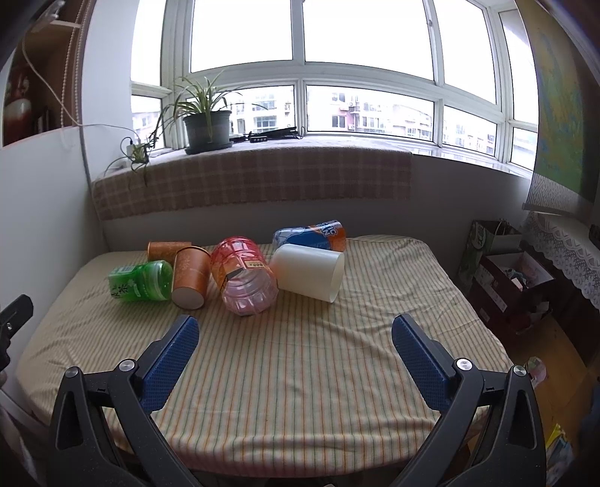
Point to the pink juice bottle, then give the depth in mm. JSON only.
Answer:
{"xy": [244, 281], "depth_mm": 282}

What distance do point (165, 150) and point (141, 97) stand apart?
0.331 m

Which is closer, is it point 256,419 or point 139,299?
point 256,419

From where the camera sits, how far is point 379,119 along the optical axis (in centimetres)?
115.1

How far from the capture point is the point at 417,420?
0.524 feet

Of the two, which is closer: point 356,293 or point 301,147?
point 356,293

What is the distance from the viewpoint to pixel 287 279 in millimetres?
324

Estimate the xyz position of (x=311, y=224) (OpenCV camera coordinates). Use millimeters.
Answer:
(42, -63, 589)

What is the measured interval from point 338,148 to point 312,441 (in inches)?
21.55

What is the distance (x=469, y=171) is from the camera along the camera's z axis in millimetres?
529

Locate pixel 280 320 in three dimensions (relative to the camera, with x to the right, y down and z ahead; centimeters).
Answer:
(-2.0, 9.7, 30.6)

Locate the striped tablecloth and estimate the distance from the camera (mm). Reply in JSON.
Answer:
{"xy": [300, 374], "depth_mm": 231}

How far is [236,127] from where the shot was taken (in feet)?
3.808

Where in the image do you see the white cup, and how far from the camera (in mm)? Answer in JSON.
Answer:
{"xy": [309, 275], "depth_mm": 307}

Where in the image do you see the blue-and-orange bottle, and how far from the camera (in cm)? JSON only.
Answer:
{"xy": [311, 234], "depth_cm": 39.9}

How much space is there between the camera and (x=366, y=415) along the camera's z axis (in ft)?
0.589

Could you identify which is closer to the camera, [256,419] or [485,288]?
[256,419]

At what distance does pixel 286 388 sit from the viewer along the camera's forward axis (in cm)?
21.6

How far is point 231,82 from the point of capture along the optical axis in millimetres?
977

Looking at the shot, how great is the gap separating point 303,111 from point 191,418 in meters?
1.322

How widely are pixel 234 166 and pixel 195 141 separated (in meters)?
0.188
